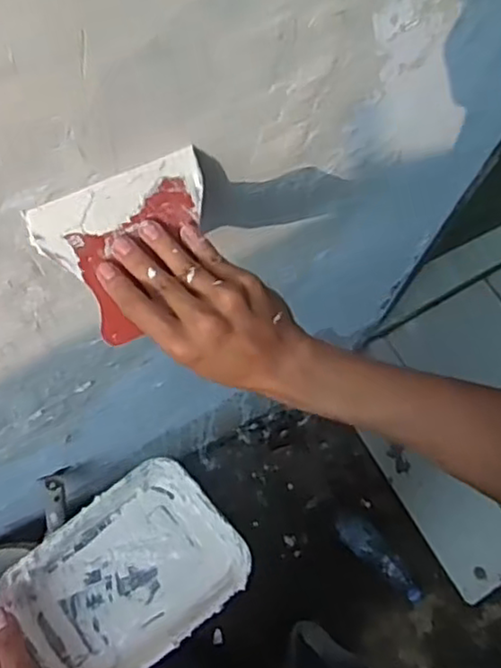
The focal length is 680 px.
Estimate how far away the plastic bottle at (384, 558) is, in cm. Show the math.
Edge pixels: (338, 515), (422, 598)
Real size ≈ 26.2 cm
Apparent size = √((422 − 338)² + (598 − 515)²) = 118 px
Distance = focal length × real size ÷ apparent size = 680 × 26.2 ÷ 118 = 151.0 cm
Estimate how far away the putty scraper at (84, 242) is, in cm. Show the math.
Edge pixels: (30, 242), (202, 174)
Real size ≈ 12.8 cm
Apparent size = √((202 − 30)² + (242 − 174)²) = 185 px
Distance = focal length × real size ÷ apparent size = 680 × 12.8 ÷ 185 = 47.0 cm
